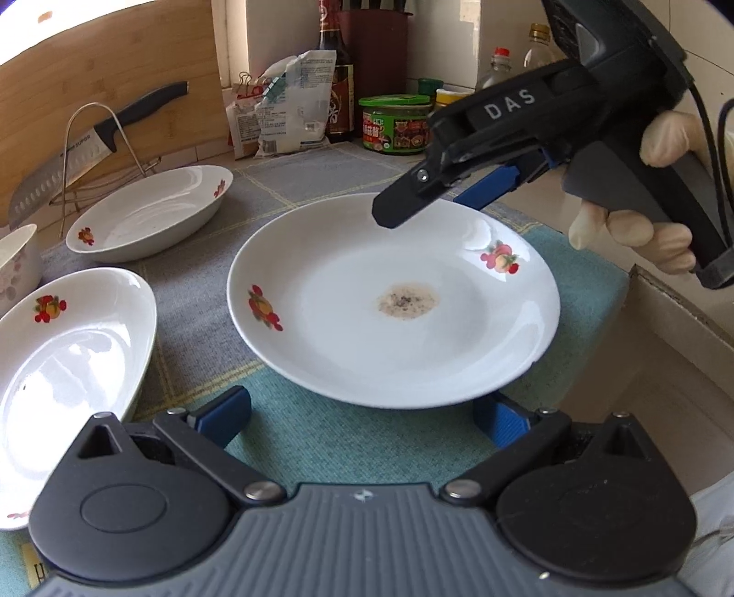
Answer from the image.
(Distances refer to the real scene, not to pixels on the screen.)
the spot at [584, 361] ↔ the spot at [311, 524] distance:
182 mm.
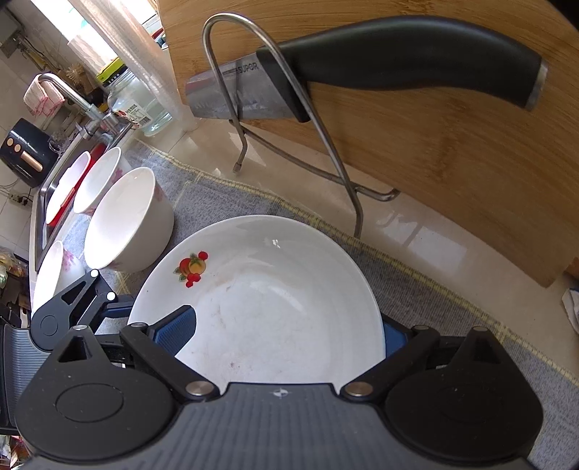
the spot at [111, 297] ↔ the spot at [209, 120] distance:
262 mm.
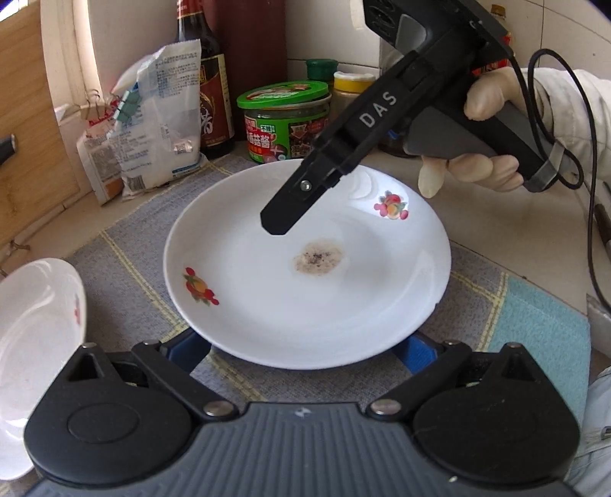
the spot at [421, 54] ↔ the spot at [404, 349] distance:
140 mm.
